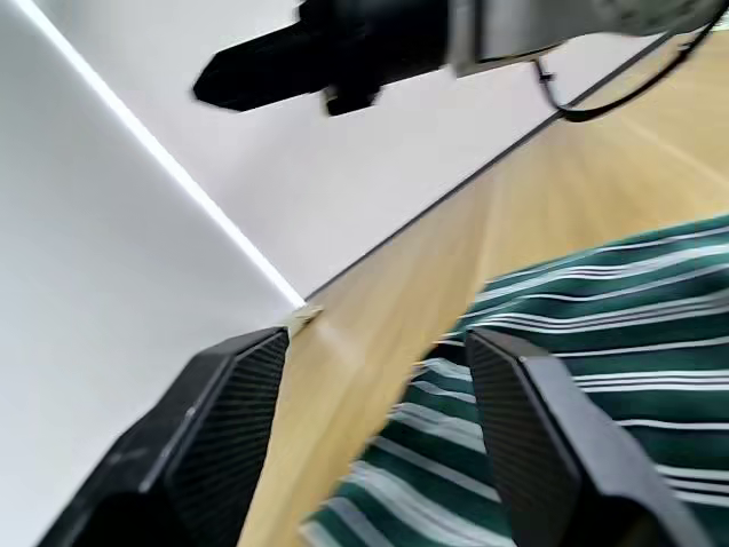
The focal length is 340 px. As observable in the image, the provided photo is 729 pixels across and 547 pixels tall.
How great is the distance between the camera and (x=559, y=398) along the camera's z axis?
0.06 m

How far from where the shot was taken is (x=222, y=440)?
6.2cm

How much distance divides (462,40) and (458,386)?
207 millimetres

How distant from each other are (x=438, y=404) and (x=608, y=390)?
0.338 ft

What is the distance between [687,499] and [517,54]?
0.690 feet

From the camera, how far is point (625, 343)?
17.7 centimetres

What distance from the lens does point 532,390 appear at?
0.06 m

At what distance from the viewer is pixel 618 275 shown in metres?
0.22

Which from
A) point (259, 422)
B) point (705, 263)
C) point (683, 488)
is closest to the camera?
point (259, 422)

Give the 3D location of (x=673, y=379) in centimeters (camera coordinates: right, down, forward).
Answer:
(13.6, 4.6, 14.7)

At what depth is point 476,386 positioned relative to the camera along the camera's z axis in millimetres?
94

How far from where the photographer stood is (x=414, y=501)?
18.8 cm

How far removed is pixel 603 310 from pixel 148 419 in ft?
0.75

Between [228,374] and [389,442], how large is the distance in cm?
20.3

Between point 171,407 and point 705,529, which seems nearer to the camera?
point 171,407

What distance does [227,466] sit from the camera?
0.208 ft

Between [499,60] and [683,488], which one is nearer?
[683,488]

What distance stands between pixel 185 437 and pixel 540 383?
6.2cm

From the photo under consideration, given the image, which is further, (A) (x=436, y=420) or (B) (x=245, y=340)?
(A) (x=436, y=420)

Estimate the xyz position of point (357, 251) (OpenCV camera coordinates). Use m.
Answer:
(-0.019, -0.061, 0.962)

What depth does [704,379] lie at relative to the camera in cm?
13.7

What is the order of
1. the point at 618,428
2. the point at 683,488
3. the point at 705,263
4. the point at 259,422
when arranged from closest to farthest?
the point at 618,428, the point at 259,422, the point at 683,488, the point at 705,263

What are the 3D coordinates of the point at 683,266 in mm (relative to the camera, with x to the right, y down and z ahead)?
(176, -4, 188)
